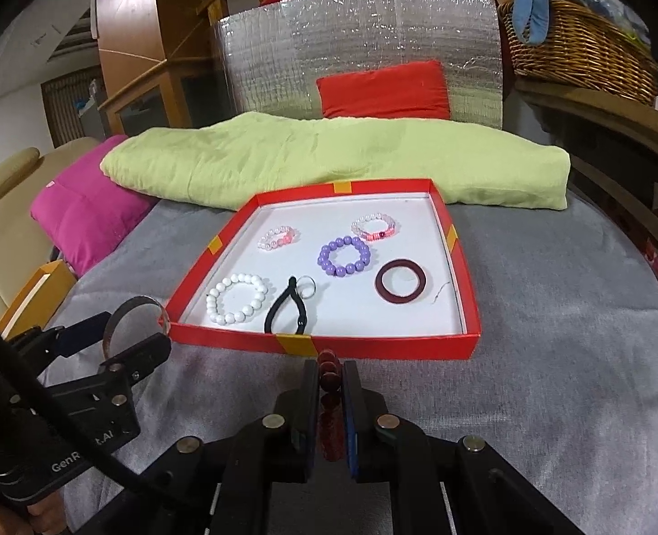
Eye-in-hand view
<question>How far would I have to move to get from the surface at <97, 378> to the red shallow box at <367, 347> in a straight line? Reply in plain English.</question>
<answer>The 3D distance between the surface at <97, 378> and the red shallow box at <367, 347> comes to 16.2 cm.</answer>
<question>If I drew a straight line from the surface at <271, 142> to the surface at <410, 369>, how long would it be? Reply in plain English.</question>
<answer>The surface at <410, 369> lies at a distance from the surface at <271, 142> of about 44.0 cm.</answer>
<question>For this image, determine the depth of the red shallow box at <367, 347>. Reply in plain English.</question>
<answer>In this image, the depth of the red shallow box at <367, 347> is roughly 17.9 cm.</answer>
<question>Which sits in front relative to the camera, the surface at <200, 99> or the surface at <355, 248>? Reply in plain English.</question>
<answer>Of the surface at <200, 99> and the surface at <355, 248>, the camera is closer to the surface at <355, 248>.</answer>
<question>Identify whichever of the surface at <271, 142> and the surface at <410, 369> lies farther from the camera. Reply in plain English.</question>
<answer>Given the surface at <271, 142> and the surface at <410, 369>, the farther one from the lens is the surface at <271, 142>.</answer>
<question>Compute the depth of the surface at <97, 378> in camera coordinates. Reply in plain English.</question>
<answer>From where the picture was taken, the surface at <97, 378> is about 8.8 cm away.</answer>
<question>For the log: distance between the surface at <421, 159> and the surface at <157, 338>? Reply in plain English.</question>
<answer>The 3D distance between the surface at <421, 159> and the surface at <157, 338> comes to 39.5 cm.</answer>
